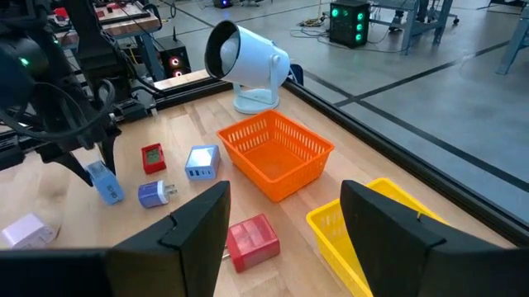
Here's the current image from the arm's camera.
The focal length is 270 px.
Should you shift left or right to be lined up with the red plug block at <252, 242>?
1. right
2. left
2
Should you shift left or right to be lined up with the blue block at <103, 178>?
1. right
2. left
2
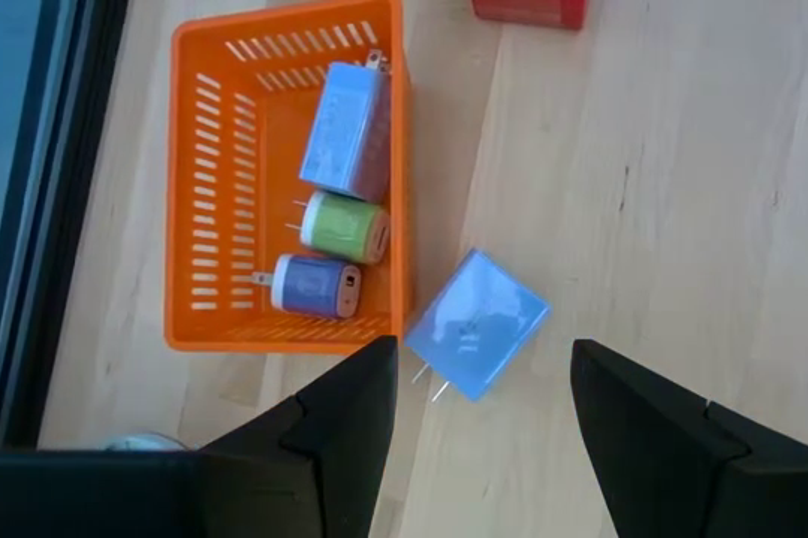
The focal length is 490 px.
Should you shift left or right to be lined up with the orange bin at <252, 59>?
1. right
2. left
2
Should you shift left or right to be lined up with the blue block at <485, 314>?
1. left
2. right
2
